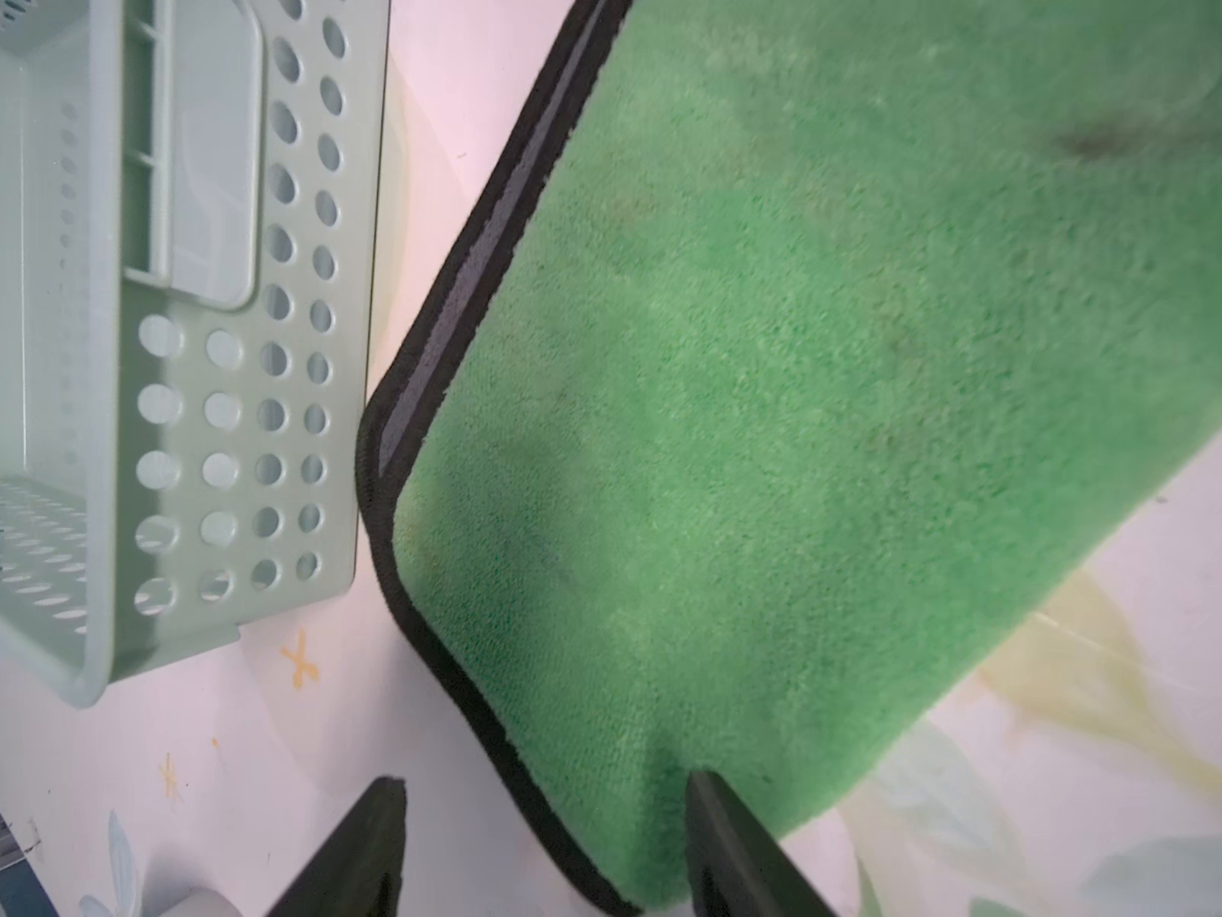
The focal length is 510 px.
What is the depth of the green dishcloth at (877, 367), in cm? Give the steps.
Physical size ~ 14.7 cm
Opposite edges: (599, 78), (1071, 569)
Apparent size = sqrt((1071 - 599)**2 + (569 - 78)**2) = 681 px
Distance from the camera = focal length * physical size / apparent size = 510 * 14.7 / 681 = 11.0 cm
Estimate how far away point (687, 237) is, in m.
0.125
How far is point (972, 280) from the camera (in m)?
0.100
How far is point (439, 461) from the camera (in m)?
0.163
